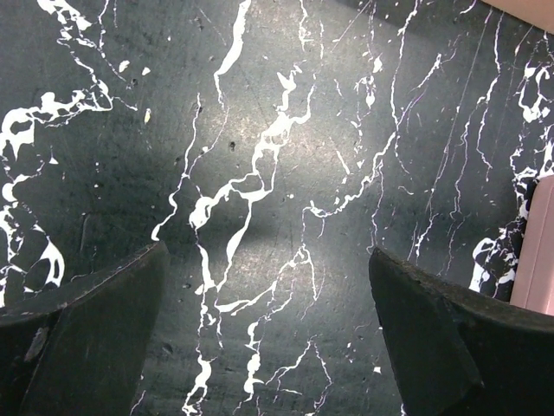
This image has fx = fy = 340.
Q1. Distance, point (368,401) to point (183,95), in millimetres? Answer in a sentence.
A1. Point (368,401) and point (183,95) are 254 millimetres apart.

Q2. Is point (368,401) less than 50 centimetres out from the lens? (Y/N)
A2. Y

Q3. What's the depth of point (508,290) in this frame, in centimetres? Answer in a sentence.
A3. Point (508,290) sits 27.3 centimetres from the camera.

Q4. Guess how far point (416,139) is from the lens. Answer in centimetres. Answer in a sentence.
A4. The distance between the lens and point (416,139) is 23.3 centimetres.

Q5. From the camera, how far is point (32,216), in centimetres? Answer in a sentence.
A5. Point (32,216) appears at a camera distance of 18.6 centimetres.

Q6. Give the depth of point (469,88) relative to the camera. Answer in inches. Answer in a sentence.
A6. From where the picture was taken, point (469,88) is about 9.3 inches away.

